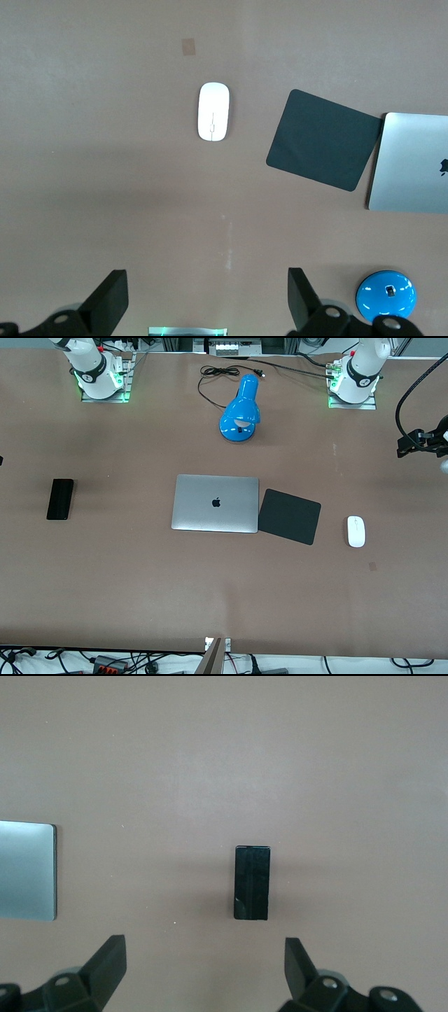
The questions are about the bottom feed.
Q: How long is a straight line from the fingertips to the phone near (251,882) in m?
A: It's 0.400 m.
